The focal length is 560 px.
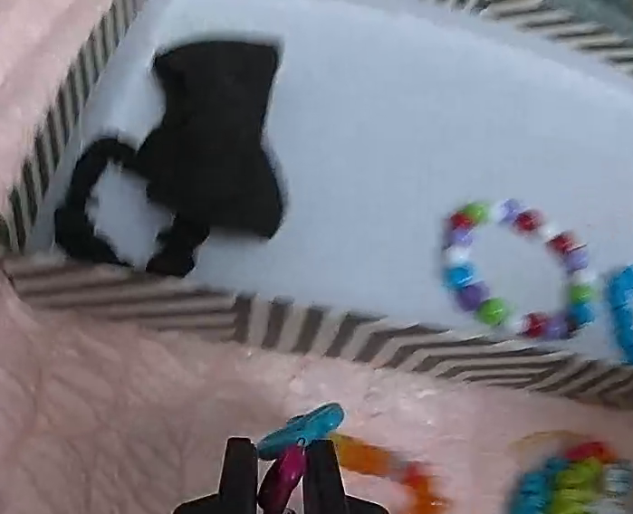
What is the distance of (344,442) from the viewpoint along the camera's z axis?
169 mm

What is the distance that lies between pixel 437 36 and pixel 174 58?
0.540 ft

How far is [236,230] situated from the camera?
18.8cm

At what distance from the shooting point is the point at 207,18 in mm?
278

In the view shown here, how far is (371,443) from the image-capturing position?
17.1cm

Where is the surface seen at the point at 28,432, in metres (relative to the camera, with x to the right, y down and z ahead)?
(-0.088, 0.052, 0.149)

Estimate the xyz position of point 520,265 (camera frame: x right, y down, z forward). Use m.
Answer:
(0.084, 0.002, 0.221)

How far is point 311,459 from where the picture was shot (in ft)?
0.35

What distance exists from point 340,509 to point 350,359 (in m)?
0.10

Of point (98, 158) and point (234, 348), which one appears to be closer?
point (234, 348)

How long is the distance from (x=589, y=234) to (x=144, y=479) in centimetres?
21.5

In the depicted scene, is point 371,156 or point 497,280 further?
point 371,156

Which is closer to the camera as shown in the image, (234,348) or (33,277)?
(33,277)

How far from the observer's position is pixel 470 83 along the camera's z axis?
0.28 metres

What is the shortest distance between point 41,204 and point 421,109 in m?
0.18

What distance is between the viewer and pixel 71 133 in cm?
19.6

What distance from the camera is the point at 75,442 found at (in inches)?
5.93
